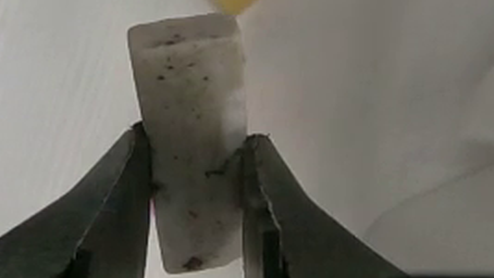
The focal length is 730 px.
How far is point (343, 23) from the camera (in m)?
0.342
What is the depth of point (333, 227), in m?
0.096
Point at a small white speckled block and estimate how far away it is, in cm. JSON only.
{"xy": [187, 136], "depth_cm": 14.4}
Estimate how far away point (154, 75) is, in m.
0.139
